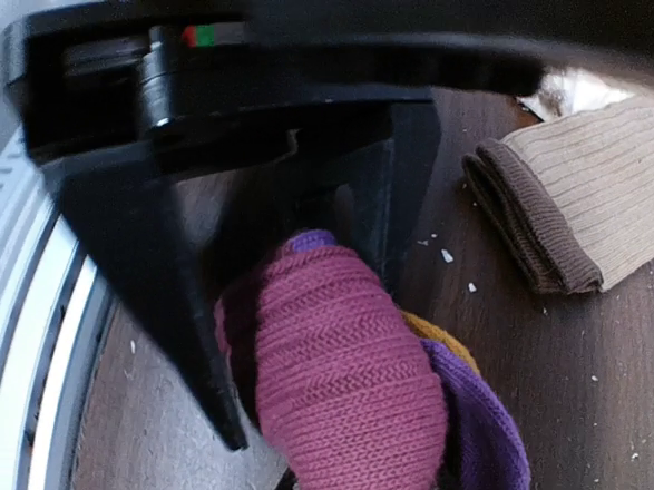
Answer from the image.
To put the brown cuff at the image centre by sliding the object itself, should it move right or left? left
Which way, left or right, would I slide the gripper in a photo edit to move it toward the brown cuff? right
